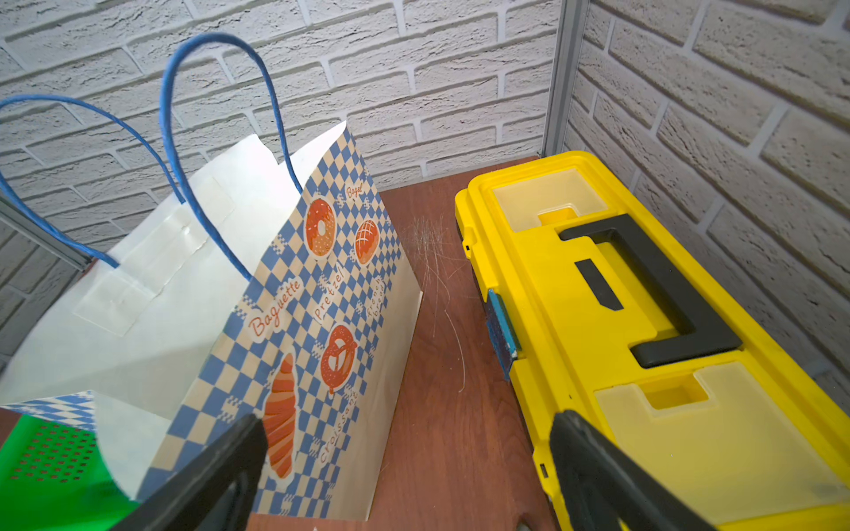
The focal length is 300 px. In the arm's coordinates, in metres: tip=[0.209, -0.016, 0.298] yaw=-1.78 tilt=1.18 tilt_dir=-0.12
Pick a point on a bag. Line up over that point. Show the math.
Bag: at (305, 362)
Spot straight below the gripper: (472, 504)
Offset right in the picture ≈ -0.108 m
Offset up in the picture ≈ 0.072 m
Picture right, in the arm's axes = (cos(yaw), sin(yaw)) = (cos(-1.78), sin(-1.78)) = (-0.208, -0.978)
Picture up, in the arm's axes = (-sin(yaw), cos(yaw)) = (0.978, -0.208)
Move = offset right * picture right + offset up * picture up = -0.108 * (-0.208, -0.978) + 0.072 * (0.978, -0.208) = (0.093, 0.091) m
New position = tip + move = (0.209, -0.016) + (0.093, 0.091) = (0.302, 0.075) m
Length of the move = sqrt(0.093^2 + 0.091^2) = 0.130 m
Already lined up (within 0.02 m)? 0.130 >= 0.02, so no
